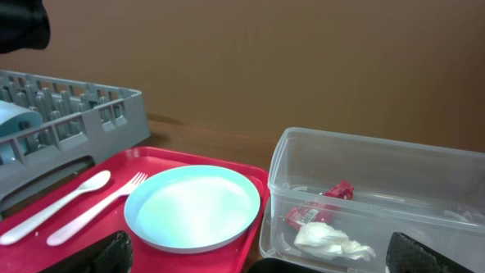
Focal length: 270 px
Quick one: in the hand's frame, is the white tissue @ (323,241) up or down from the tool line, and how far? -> 14.7 cm down
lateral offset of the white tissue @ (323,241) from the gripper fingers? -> 7.0 cm right
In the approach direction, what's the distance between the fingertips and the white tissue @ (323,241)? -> ~15.3 cm
